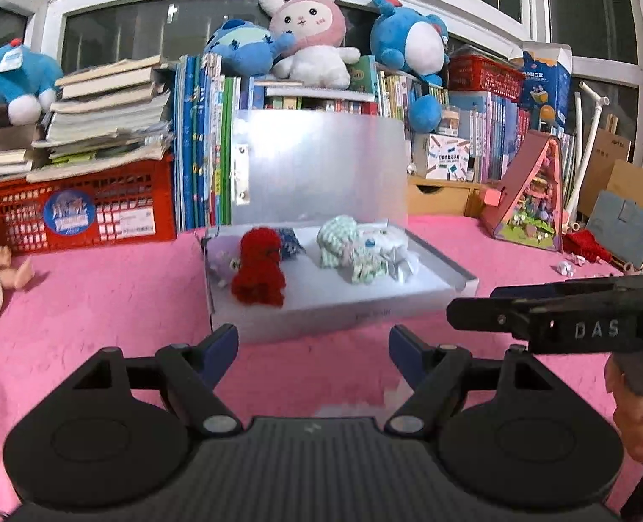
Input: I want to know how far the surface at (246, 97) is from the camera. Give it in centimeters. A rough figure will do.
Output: Roughly 47 centimeters
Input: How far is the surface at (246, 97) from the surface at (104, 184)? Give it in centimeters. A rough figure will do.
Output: Roughly 27 centimeters
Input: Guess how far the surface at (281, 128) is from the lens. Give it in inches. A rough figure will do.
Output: Roughly 19 inches
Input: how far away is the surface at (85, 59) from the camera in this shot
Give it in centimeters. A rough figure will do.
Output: Roughly 51 centimeters
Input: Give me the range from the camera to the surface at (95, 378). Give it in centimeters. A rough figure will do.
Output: Roughly 7 centimeters
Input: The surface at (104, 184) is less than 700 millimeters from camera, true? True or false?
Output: True
